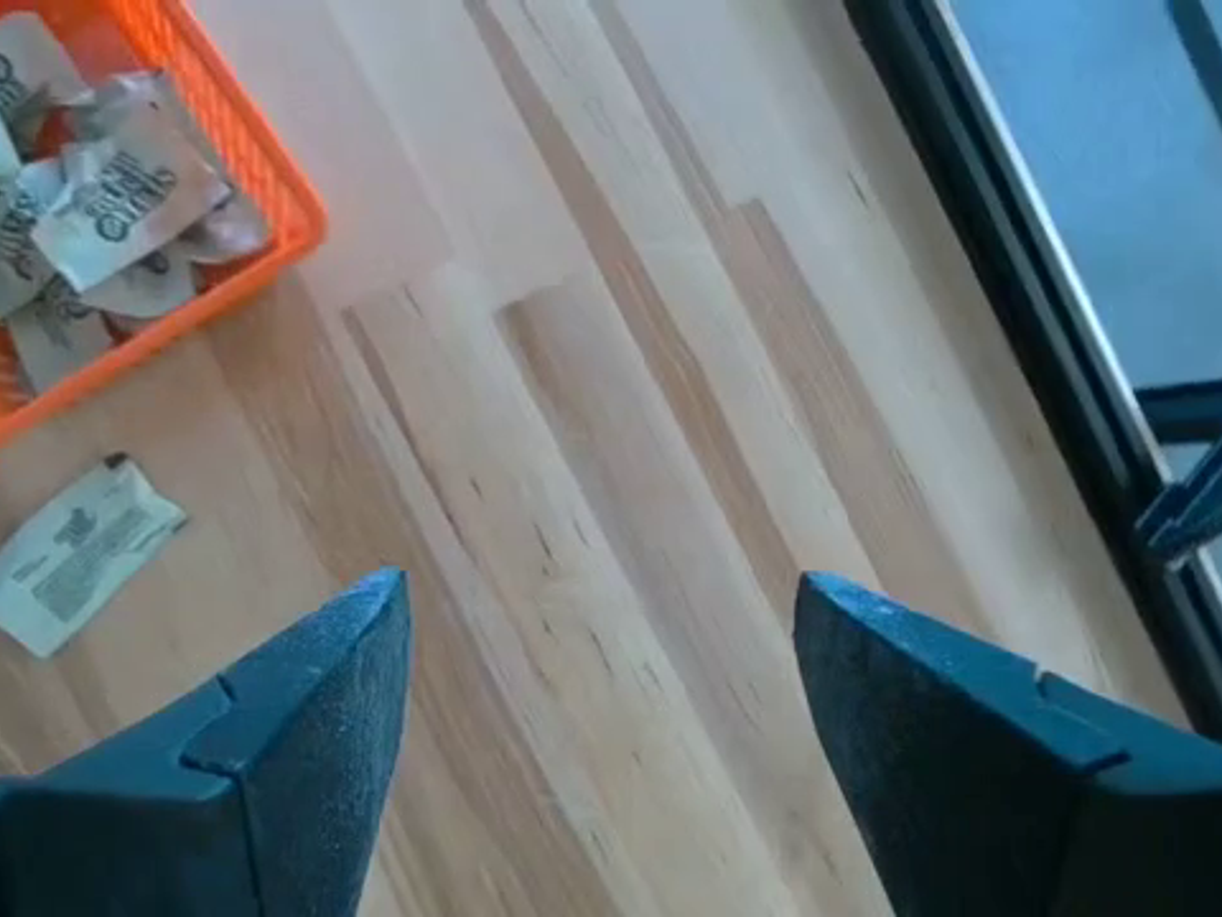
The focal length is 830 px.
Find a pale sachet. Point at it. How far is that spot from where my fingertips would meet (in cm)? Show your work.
Where the fingertips would meet: pixel (614, 602), depth: about 10.9 cm
Pale sachet: pixel (90, 538), depth: about 26.0 cm
Forward = object depth - fingertip depth = 26.0 - 10.9 = 15.1 cm
Right of the fingertips: about -15.1 cm
Down from the fingertips: about 0.6 cm
Straight-line distance = sqrt(forward^2 + right^2 + down^2) = sqrt(15.1^2 + (-15.1)^2 + 0.6^2) = 21.4 cm
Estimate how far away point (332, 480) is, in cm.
27.8
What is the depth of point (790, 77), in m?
0.315
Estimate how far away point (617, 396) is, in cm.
29.8
